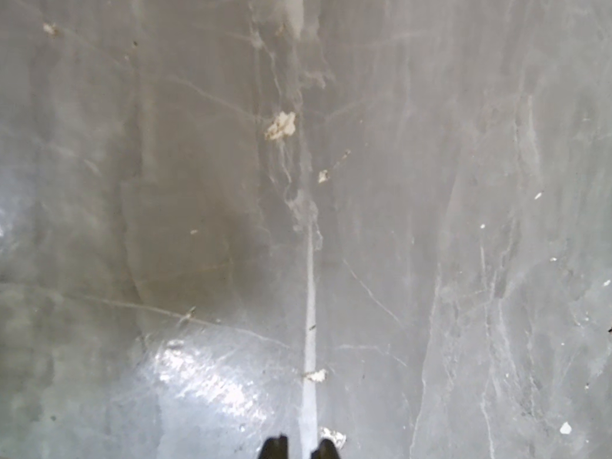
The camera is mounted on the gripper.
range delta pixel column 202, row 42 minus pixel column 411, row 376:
-0.06 meters.
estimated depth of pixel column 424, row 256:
0.15 meters.
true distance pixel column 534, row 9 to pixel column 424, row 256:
0.09 meters.
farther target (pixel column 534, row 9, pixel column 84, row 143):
Pixel column 534, row 9.
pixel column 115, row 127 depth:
0.10 meters.
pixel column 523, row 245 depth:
0.17 meters.
